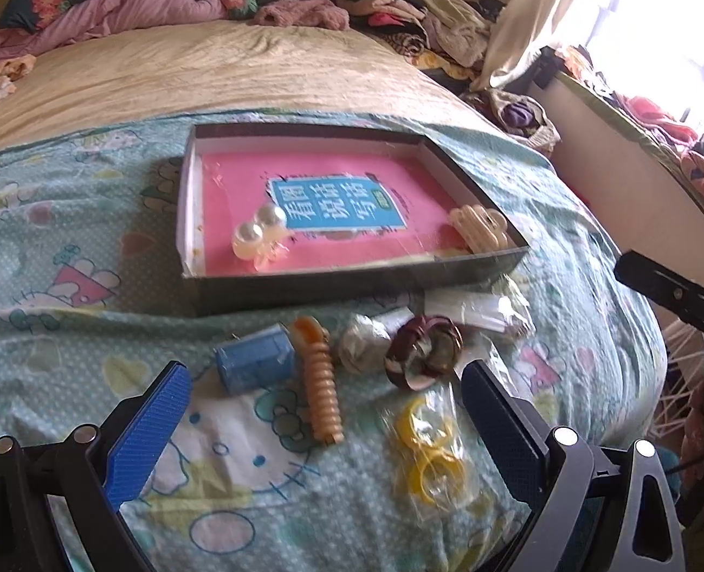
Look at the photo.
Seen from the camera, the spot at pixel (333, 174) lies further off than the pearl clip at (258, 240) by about 13 centimeters.
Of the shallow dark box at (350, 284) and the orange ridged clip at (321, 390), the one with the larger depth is the shallow dark box.
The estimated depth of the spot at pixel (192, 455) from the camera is 15 centimeters.
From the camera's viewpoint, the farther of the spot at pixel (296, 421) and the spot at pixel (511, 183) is the spot at pixel (511, 183).
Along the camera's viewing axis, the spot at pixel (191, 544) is 12 centimeters out.
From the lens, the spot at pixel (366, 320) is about 21 centimeters away.
